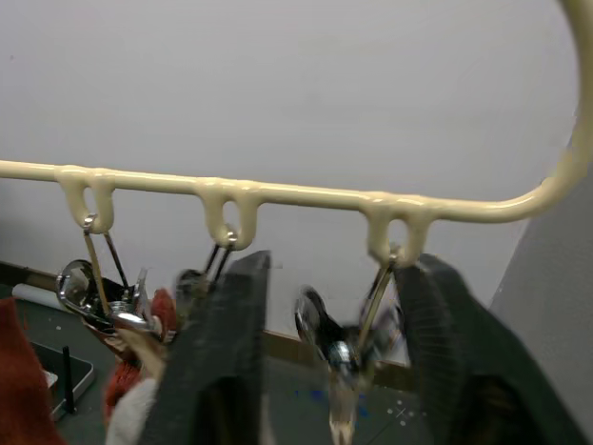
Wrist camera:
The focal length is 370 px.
(1) Relative to point (216, 318), how far back does point (247, 105) sit?
Solution: 28.0 inches
(2) Point (313, 190) is less than 6 inches from camera, true?
Solution: yes
(3) Can you tell how far point (227, 98) is from the camera?
Solution: 30.9 inches
(4) Find the depth of point (381, 253).
Solution: 4.0 inches
(5) Point (249, 95): more than 62 inches from the lens or not?
Solution: no
(6) How far is point (247, 105) away from point (216, 318)?
Solution: 30.1 inches
(7) Work out how far point (72, 384) is from the camera's viewpoint.
Solution: 34.9 inches
(8) Work out how far point (249, 95) is from point (381, 253).
Solution: 29.0 inches
